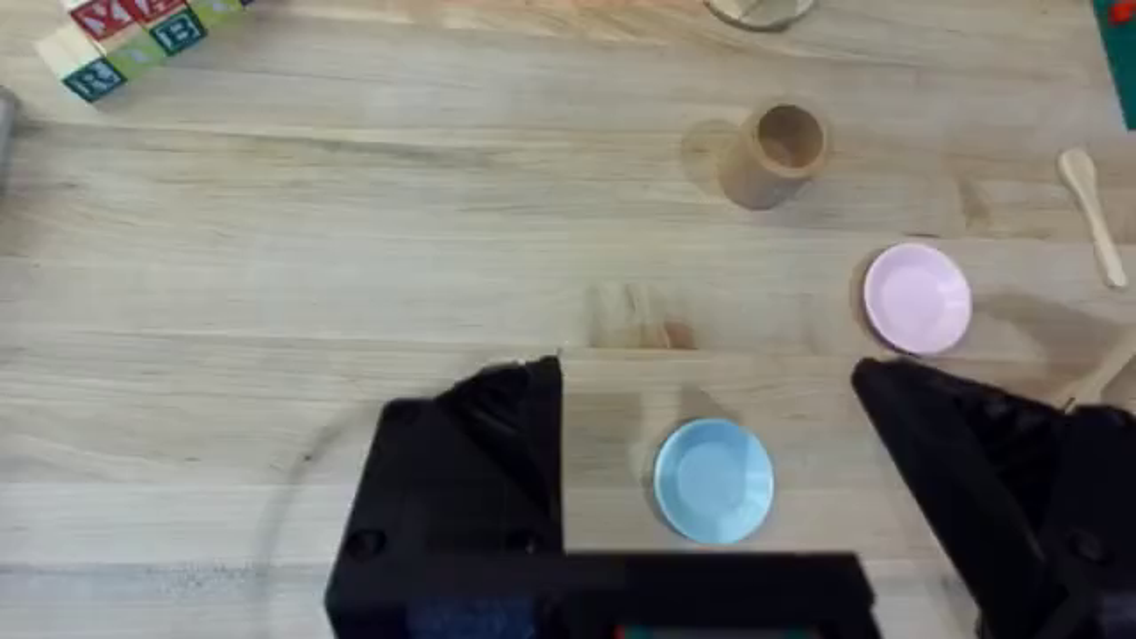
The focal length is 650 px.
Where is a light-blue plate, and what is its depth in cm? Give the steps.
Location: (714, 480)
Endpoints: (654, 481), (773, 481)
Size in pixels = 773 - 654 = 119 px
Actual size ≈ 7.9 cm
Depth = focal length * actual size / size in pixels = 650 * 7.9 / 119 = 43.2 cm
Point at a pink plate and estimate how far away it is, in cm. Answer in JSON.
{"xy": [916, 297], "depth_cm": 46.1}
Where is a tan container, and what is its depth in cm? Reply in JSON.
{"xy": [778, 155], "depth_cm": 44.4}
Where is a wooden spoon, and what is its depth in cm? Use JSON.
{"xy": [1092, 212], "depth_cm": 48.9}
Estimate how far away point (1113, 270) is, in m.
0.481
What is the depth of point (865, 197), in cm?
47.5
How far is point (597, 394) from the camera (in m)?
0.429
